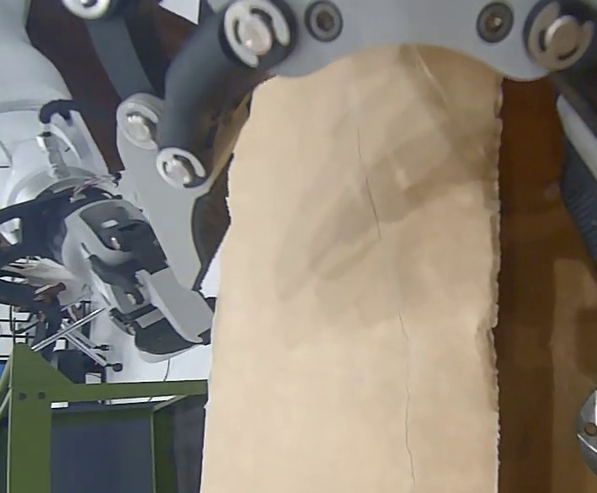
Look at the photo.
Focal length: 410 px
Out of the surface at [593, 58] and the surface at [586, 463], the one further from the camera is the surface at [586, 463].
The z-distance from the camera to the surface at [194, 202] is 103 mm.
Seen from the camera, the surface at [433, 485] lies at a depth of 108 mm.
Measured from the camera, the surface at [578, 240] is 196 mm away.
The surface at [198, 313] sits 254 mm from the camera.
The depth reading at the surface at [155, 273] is 261 mm.
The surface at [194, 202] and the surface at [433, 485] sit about 103 mm from each other.
